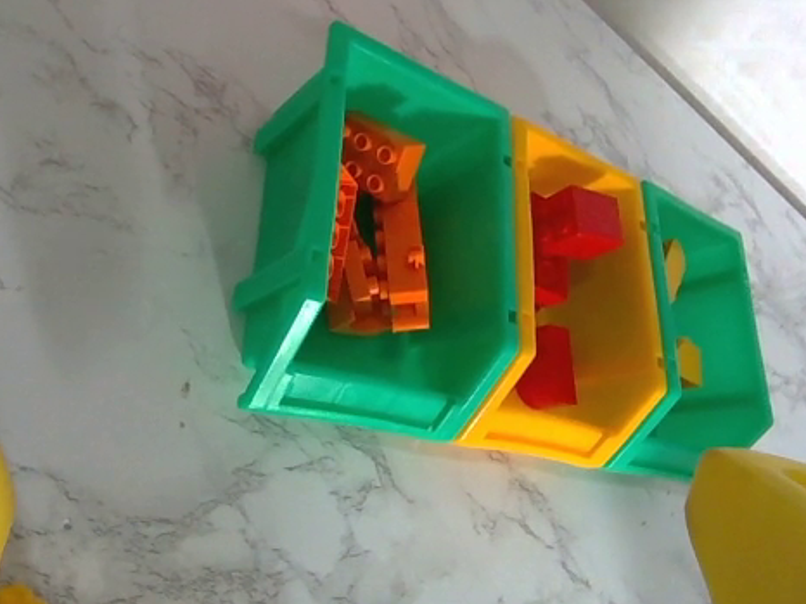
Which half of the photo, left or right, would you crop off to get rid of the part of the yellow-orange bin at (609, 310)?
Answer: right
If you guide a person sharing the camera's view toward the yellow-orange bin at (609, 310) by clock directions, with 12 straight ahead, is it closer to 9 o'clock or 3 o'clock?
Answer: 3 o'clock
